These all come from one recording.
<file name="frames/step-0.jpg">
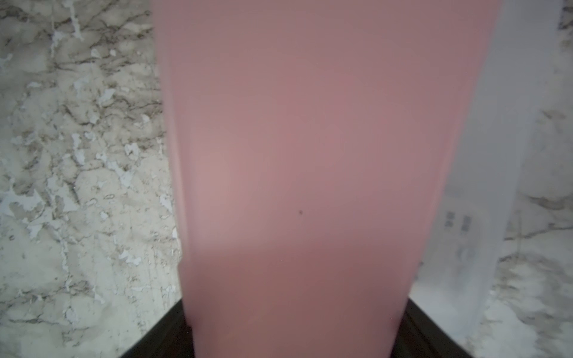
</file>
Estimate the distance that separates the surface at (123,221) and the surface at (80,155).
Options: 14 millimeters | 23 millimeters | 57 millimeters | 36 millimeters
57 millimeters
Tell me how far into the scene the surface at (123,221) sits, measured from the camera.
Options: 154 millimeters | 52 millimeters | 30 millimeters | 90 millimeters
154 millimeters
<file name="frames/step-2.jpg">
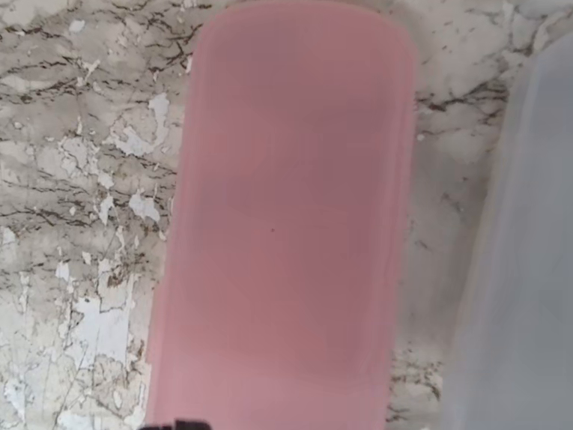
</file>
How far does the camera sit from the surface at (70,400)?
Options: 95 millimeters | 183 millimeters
183 millimeters
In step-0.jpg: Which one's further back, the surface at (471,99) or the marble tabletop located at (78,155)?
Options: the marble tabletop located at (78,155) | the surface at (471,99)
the marble tabletop located at (78,155)
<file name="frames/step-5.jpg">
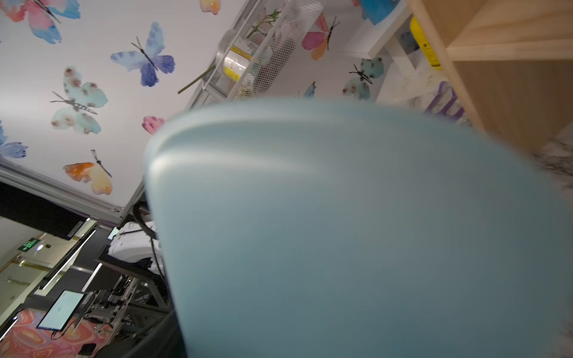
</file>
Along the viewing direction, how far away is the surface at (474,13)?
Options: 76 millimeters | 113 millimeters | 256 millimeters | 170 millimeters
170 millimeters
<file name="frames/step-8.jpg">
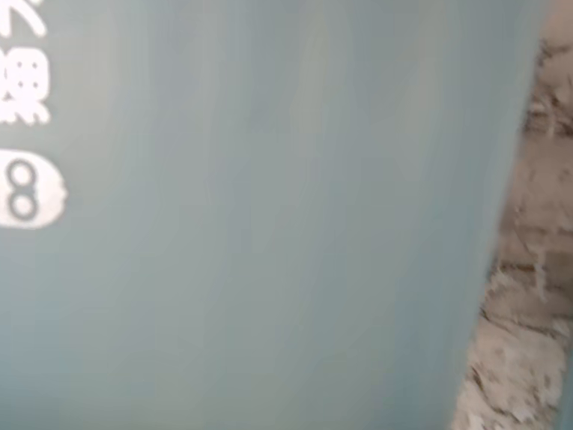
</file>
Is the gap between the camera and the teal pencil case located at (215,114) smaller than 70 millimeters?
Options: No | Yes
Yes
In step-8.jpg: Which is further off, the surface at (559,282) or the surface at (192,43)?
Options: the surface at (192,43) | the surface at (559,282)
the surface at (559,282)
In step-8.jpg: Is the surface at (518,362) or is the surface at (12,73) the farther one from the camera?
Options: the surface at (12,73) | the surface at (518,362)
the surface at (518,362)
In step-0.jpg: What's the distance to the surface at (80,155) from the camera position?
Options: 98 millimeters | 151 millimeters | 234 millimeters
151 millimeters
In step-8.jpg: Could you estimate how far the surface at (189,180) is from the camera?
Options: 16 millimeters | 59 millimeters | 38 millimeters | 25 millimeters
59 millimeters
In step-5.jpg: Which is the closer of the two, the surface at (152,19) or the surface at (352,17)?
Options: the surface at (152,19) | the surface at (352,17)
the surface at (152,19)
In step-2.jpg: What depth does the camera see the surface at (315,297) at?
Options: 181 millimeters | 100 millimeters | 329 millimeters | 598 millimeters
181 millimeters
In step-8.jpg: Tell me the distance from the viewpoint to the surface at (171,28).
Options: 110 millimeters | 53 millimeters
53 millimeters
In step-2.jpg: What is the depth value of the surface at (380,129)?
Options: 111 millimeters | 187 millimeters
187 millimeters
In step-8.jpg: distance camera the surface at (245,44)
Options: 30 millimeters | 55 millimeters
55 millimeters
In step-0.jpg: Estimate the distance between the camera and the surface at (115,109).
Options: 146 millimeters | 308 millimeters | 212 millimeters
146 millimeters
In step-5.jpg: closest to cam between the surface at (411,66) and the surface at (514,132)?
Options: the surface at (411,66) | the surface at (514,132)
the surface at (514,132)
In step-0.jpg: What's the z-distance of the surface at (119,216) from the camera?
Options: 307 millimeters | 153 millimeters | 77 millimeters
153 millimeters
